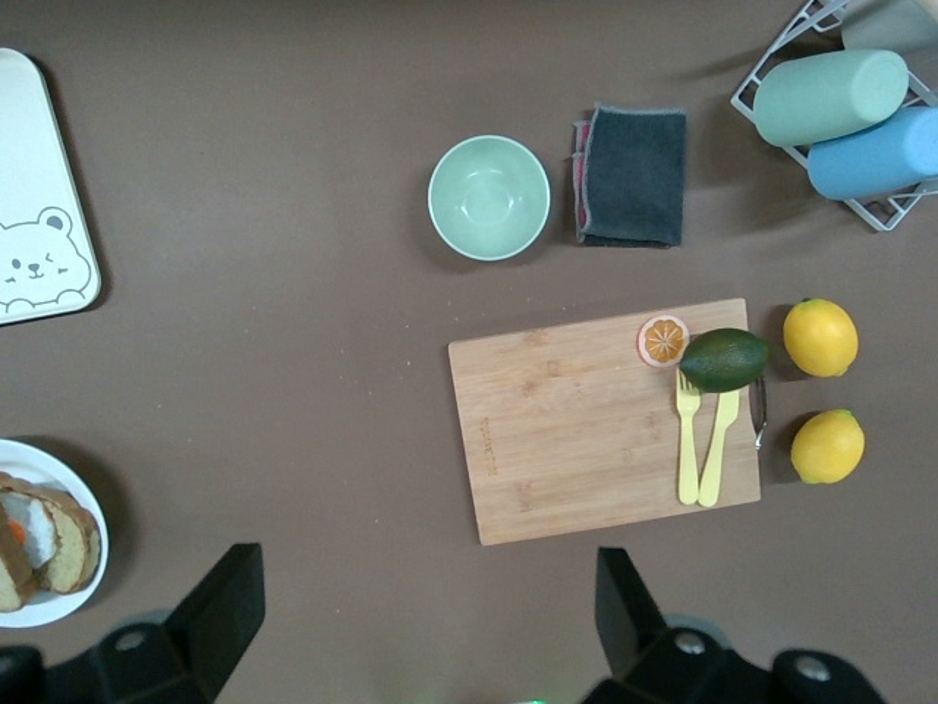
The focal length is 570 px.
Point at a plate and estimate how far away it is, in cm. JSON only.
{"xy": [27, 462], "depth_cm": 62.0}
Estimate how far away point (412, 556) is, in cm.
66.7
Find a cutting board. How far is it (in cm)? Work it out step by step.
Position in the image: (567, 421)
Edge pixels: (595, 319), (626, 522)
Span in pixels = sqrt((626 - 595)^2 + (522 - 319)^2) = 205 px
Real span: about 23.8 cm
Depth = focal length * real span / span in pixels = 570 * 23.8 / 205 = 66.2 cm
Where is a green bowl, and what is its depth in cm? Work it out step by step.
Position in the image: (490, 189)
Edge pixels: (488, 135), (488, 260)
Span in pixels = 260 - 135 = 125 px
Real span: about 12.1 cm
Depth = focal length * real span / span in pixels = 570 * 12.1 / 125 = 55.2 cm
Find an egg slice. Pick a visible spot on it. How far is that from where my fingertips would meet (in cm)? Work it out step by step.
Where the fingertips would meet: at (435, 561), depth: about 16.4 cm
Egg slice: at (27, 512), depth: about 61.4 cm
Ahead = object depth - fingertip depth = 61.4 - 16.4 = 45.0 cm
Right of the fingertips: about -47.6 cm
Down from the fingertips: about 11.3 cm
Distance = sqrt(ahead^2 + right^2 + down^2) = sqrt(45.0^2 + (-47.6)^2 + 11.3^2) = 66.5 cm
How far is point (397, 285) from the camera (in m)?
0.620
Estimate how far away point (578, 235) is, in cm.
60.7
